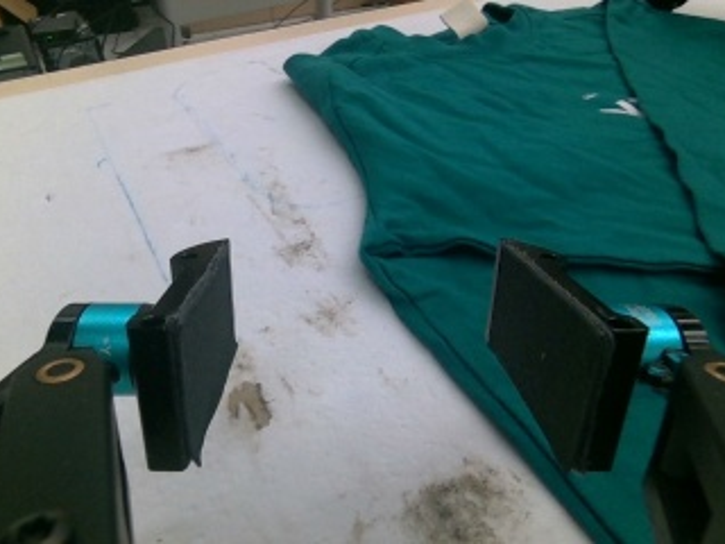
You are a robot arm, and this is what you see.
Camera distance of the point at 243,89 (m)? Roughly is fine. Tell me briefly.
The scene depth at the point at 243,89 is 0.31 meters.

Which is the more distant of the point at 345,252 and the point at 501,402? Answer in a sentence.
Checking the point at 345,252 against the point at 501,402, the farther from the camera turns out to be the point at 345,252.

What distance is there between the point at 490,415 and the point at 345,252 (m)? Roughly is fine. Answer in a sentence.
A string stretched from the point at 490,415 to the point at 345,252 would measure 0.08 meters.

